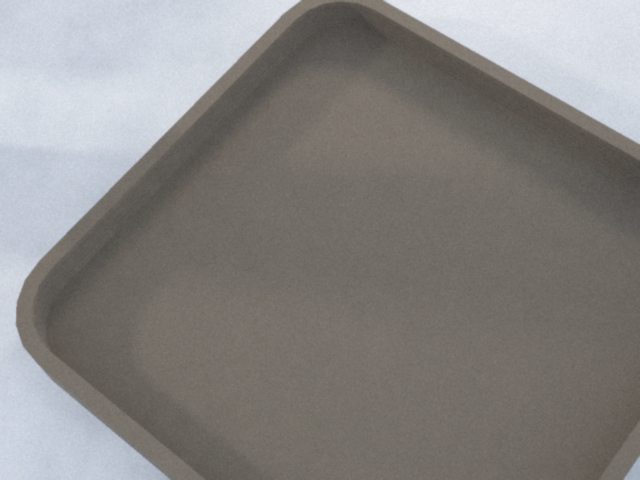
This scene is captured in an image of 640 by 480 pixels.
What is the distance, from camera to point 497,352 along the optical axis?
43.1cm

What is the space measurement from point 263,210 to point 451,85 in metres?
0.109

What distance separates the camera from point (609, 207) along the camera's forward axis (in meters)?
0.458

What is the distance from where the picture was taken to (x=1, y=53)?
1.740 ft

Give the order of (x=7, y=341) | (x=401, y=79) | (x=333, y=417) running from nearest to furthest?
(x=333, y=417)
(x=7, y=341)
(x=401, y=79)

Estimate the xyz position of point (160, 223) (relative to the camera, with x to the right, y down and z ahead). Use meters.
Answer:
(-0.072, -0.007, 0.473)

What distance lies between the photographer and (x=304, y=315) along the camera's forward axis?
0.446 meters

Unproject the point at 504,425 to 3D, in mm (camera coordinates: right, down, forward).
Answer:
(73, 74, 417)

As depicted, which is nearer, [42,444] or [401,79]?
[42,444]

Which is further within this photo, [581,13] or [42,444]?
[581,13]

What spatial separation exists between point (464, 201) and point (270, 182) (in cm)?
8.8

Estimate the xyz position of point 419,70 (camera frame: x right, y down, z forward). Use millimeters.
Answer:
(48, -81, 500)

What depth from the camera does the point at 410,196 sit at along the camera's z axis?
46.9 cm

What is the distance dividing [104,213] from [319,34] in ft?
0.467

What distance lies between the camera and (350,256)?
1.500ft

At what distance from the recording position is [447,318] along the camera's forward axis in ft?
1.443

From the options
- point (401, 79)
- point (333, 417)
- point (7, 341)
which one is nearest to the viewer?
point (333, 417)

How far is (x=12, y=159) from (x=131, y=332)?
0.374 feet

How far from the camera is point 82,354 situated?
1.464ft

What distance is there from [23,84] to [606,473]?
1.082 ft

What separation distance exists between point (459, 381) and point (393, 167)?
0.106 m

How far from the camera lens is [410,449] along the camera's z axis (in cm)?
41.5
